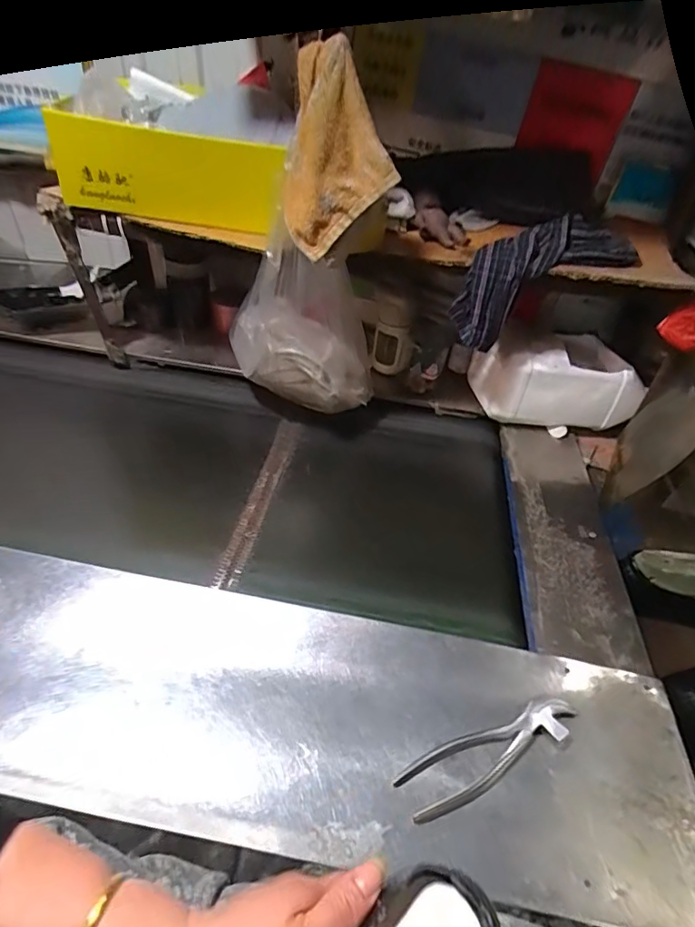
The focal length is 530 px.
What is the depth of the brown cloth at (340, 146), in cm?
62.0
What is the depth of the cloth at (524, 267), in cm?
77.9
